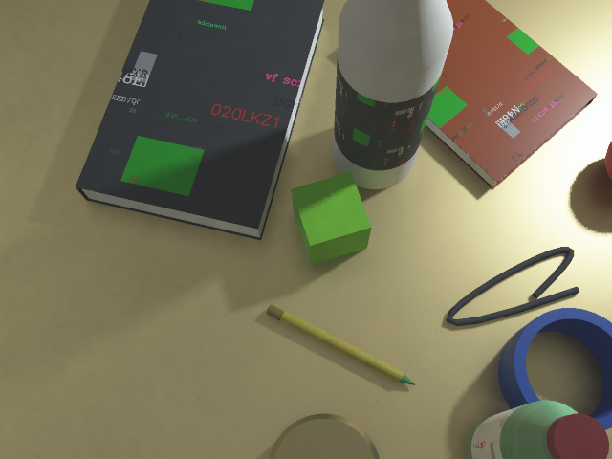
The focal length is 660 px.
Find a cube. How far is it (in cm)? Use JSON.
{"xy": [331, 217], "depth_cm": 53.9}
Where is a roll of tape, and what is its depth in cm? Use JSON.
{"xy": [569, 325], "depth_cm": 53.0}
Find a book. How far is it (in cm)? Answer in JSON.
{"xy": [500, 93], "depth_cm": 61.5}
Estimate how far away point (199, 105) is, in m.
0.60
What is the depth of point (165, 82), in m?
0.61
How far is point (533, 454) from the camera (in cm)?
39.3
